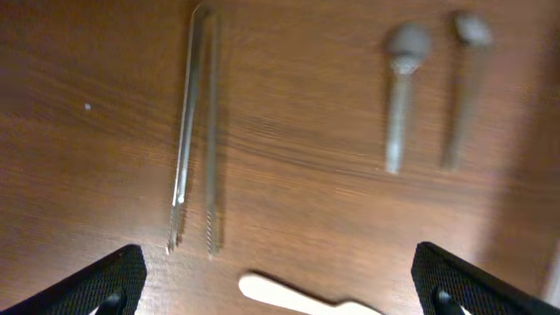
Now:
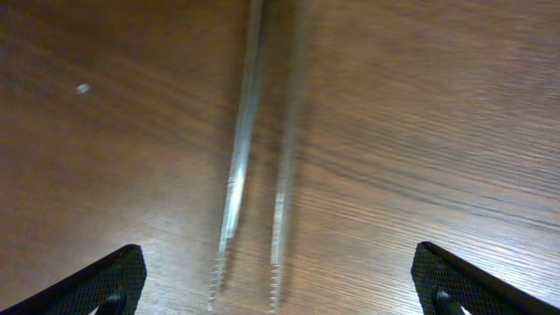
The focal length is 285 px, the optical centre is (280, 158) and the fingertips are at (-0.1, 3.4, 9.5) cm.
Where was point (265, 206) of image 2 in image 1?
[203, 178]
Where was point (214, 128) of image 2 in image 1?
[169, 127]
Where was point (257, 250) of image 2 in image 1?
[200, 210]
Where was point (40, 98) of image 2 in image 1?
[58, 114]
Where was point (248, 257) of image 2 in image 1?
[194, 215]
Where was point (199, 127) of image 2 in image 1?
[160, 127]
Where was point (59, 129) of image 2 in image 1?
[69, 135]
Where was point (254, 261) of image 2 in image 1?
[198, 218]
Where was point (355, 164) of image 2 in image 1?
[256, 144]
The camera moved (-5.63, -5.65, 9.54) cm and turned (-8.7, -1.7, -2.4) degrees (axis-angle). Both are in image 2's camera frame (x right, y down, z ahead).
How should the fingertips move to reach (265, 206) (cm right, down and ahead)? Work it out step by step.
Match in image 1: (203, 178)
Lens distortion: small
Corrected for the turn = (203, 178) rotated by (8.7, 1.7, 2.4) degrees = (212, 132)
Parallax in y = 132 − 206 = -74 px
Pixels from centre = 132 − 158 = -26 px
Depth = (focal length × move down − pixels from centre × move ahead) ÷ parallax = (285 × (-5.65) − (-26) × 9.54) ÷ (-74) = (-1610.25 − (-248.04)) ÷ (-74) = -1362.21 ÷ (-74) = 18.4 cm
Right of the camera = (x − centre x) × depth ÷ focal length = (265 − 280) × 18.4 ÷ 285 = -1.0 cm
Down from the camera = (y − centre y) × depth ÷ focal length = (206 − 158) × 18.4 ÷ 285 = 3.1 cm
From the fingertips = (right, down, depth) − fingertips = (-1.0, 3.1, 18.4) − (-0.1, 3.4, 9.5) = (-0.9, -0.3, 8.9) cm
Is that point where the fingertips would close? no
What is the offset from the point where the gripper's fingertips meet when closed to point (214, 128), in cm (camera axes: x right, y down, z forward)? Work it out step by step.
Match in image 1: (169, 127)
Lens distortion: small
Corrected for the turn = (169, 127) rotated by (8.7, 1.7, 2.4) degrees = (178, 78)
Parallax in y = 78 − 128 = -50 px
Pixels from centre = 78 − 158 = -80 px
Depth = (focal length × move down − pixels from centre × move ahead) ÷ parallax = (285 × (-5.65) − (-80) × 9.54) ÷ (-50) = (-1610.25 − (-763.2)) ÷ (-50) = -847.05 ÷ (-50) = 16.9 cm
Right of the camera = (x − centre x) × depth ÷ focal length = (214 − 280) × 16.9 ÷ 285 = -3.9 cm
Down from the camera = (y − centre y) × depth ÷ focal length = (128 − 158) × 16.9 ÷ 285 = -1.8 cm
From the fingertips = (right, down, depth) − fingertips = (-3.9, -1.8, 16.9) − (-0.1, 3.4, 9.5) = (-3.8, -5.2, 7.4) cm
Is that point where the fingertips would close? no
